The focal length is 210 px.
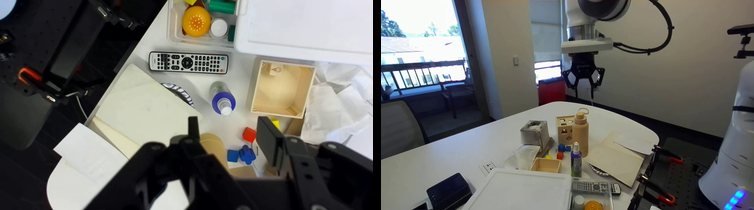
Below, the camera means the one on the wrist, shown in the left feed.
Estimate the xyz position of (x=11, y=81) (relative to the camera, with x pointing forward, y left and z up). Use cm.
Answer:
(45.5, 37.8, 5.2)

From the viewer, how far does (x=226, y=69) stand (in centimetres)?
56.5

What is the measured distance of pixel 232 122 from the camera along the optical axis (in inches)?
24.40

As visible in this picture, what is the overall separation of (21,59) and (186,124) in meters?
0.40

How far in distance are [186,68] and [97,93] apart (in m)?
0.92

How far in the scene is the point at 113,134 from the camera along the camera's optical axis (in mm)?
595

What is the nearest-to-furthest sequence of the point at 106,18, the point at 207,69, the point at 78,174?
1. the point at 106,18
2. the point at 207,69
3. the point at 78,174

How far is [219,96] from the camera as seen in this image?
0.46 meters

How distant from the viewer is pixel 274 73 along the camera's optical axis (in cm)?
55.9

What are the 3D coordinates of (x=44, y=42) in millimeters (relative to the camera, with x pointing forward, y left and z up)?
(433, 292, 128)

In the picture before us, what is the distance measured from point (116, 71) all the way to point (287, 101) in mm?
982

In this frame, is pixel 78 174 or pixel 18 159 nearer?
pixel 78 174

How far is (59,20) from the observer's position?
418mm

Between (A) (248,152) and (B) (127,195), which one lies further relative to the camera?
(A) (248,152)

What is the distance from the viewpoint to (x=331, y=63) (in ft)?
1.80

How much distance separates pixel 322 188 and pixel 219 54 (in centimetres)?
50.3

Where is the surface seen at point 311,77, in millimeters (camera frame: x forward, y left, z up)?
(532, -304, 71)

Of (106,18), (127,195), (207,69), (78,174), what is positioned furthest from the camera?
(78,174)

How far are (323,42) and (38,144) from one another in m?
1.61

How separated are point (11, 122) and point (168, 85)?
376 mm

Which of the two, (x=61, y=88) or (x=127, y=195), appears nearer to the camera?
(x=127, y=195)

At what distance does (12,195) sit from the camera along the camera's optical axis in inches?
58.11

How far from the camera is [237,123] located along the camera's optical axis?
62.1cm
